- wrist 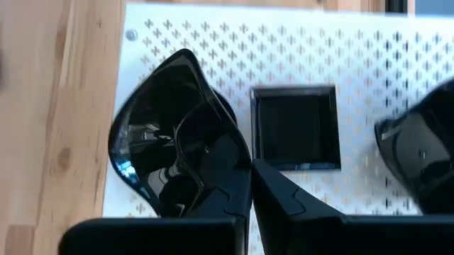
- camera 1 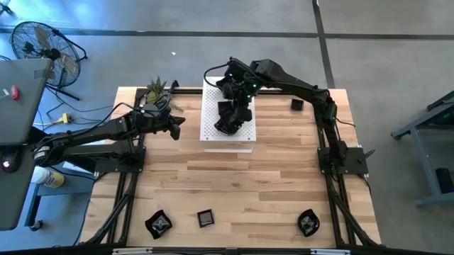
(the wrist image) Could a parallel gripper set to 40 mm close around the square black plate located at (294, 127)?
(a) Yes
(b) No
b
